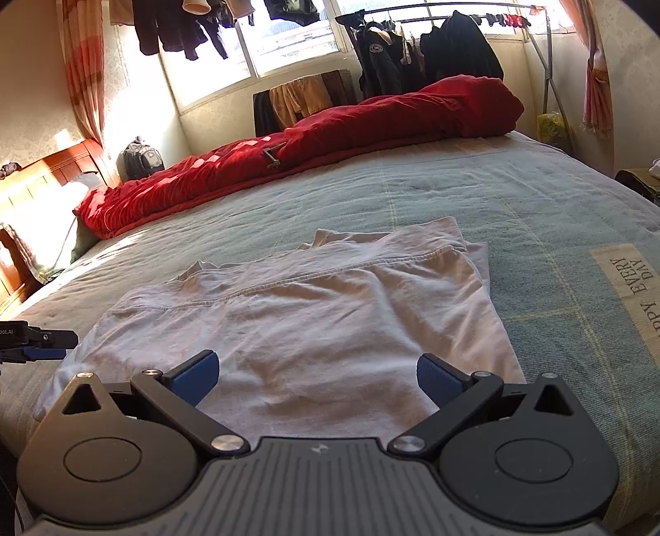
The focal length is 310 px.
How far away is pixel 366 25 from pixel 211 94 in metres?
1.586

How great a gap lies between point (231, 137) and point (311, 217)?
2412 millimetres

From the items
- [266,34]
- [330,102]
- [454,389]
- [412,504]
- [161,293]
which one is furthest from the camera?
[266,34]

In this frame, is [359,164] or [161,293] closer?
[161,293]

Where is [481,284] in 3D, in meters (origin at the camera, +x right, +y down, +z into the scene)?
(0.122, 0.001, 0.211)

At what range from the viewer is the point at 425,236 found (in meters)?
0.285

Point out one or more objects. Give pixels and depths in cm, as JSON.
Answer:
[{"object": "red duvet", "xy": [330, 140], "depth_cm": 79.2}]

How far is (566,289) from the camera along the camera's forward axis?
0.640ft

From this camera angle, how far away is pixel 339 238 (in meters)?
0.346

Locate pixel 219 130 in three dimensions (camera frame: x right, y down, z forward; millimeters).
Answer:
(-902, -1371, 2393)

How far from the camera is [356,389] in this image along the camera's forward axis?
0.180 metres

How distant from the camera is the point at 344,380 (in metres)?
0.187

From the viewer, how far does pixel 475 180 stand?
437 millimetres

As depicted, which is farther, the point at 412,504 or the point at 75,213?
the point at 75,213

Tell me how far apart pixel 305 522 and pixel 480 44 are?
1.927 metres

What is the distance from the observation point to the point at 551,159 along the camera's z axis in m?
0.455

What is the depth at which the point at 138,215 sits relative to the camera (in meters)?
1.011

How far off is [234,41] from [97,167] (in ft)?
5.236
